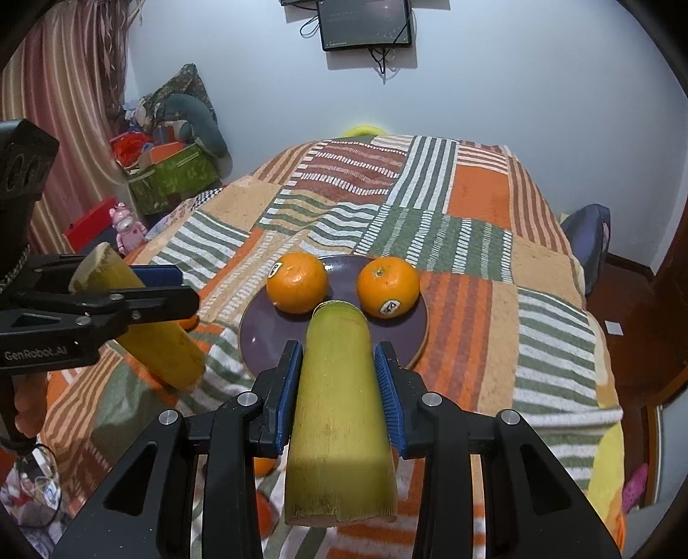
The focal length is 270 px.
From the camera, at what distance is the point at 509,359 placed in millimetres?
210

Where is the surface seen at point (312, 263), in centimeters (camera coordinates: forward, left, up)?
(27.8, 2.5, 2.2)

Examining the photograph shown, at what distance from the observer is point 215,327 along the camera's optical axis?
0.906ft

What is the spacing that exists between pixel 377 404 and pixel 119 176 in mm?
1908

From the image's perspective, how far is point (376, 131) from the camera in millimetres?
1118

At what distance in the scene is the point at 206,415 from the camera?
0.237 ft

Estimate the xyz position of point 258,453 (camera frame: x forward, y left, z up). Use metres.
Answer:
(0.065, 0.023, -0.050)

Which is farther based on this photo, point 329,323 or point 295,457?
point 329,323

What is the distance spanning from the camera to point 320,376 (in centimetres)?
9.3

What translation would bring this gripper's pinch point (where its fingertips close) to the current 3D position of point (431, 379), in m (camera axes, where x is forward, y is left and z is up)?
(0.083, -0.083, -0.046)

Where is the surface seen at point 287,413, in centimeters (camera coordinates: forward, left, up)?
(7.8, 1.6, -4.2)

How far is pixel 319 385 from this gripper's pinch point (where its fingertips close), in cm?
4.1

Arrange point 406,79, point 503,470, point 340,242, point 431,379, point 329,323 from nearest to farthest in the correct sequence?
1. point 503,470
2. point 329,323
3. point 431,379
4. point 340,242
5. point 406,79

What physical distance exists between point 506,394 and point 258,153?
1630 mm

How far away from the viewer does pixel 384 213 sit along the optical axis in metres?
0.418

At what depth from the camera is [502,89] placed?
76.1 cm

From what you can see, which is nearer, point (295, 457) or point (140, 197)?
point (295, 457)

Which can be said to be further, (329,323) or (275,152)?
(275,152)

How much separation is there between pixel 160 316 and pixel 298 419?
0.285 ft

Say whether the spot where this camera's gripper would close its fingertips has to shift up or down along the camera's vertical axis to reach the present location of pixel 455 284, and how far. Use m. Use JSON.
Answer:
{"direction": "up", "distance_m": 0.037}

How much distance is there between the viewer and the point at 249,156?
1.438m

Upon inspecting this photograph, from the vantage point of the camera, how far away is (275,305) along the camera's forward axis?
0.284 metres

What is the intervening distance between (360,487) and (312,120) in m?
1.455

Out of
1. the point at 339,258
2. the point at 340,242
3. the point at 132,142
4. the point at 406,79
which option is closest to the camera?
the point at 339,258

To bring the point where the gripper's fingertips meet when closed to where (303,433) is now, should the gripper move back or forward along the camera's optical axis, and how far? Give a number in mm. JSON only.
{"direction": "back", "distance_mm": 57}

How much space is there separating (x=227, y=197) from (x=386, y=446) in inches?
19.99

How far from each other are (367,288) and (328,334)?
0.142 metres
